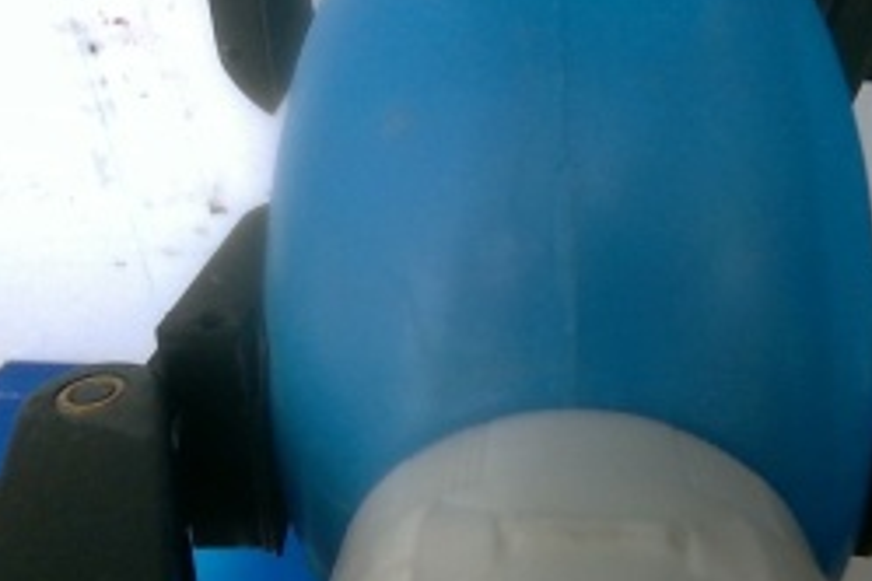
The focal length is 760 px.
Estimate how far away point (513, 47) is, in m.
0.070
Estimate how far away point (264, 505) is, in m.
0.081
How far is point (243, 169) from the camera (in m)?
0.300
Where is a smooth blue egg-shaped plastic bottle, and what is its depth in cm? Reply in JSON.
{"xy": [572, 225], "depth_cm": 6.6}
